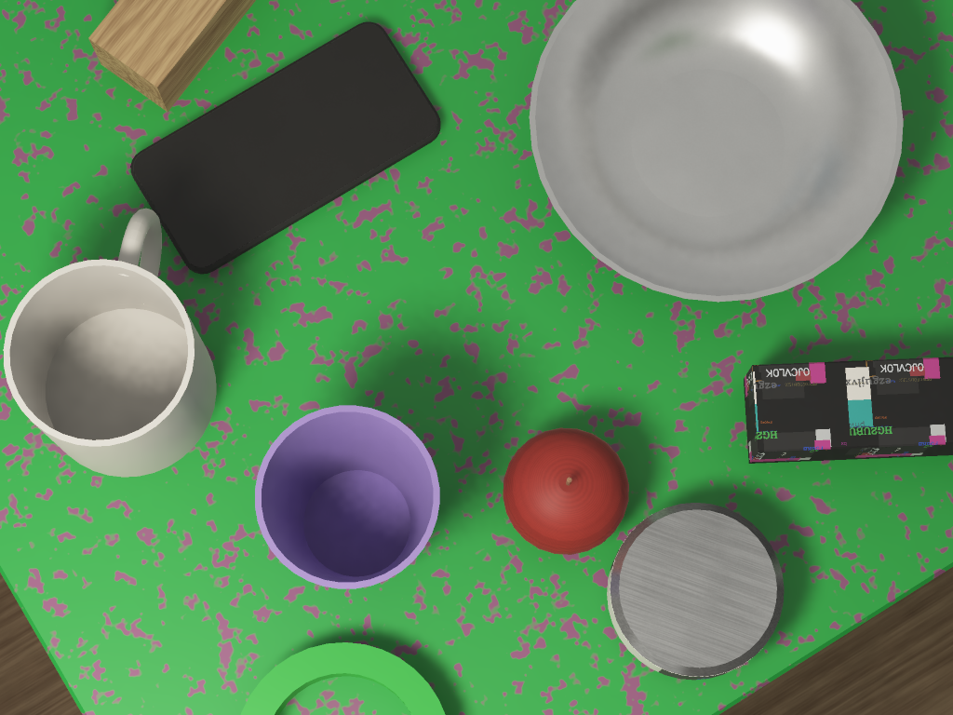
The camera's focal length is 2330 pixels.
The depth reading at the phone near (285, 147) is 47.5 inches.
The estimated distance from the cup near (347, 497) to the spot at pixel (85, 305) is 6.4 inches.
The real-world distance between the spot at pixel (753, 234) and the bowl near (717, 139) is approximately 2.1 inches.
